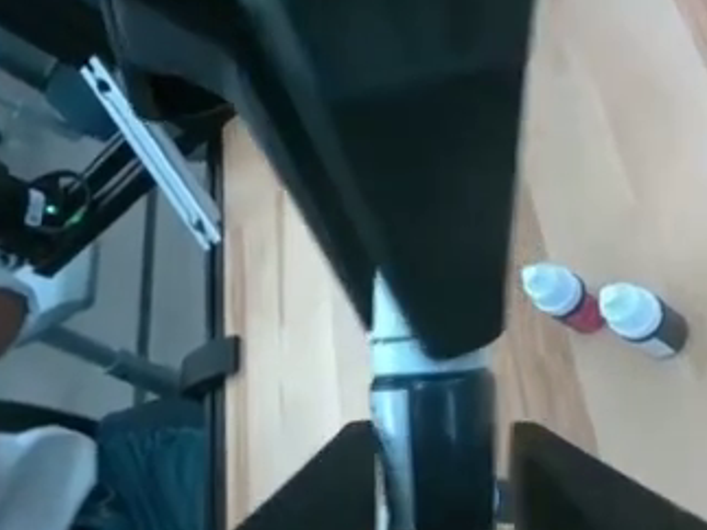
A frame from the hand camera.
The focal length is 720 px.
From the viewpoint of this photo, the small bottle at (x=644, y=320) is 24.4 centimetres away.
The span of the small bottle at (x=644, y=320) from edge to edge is 1.9 centimetres.
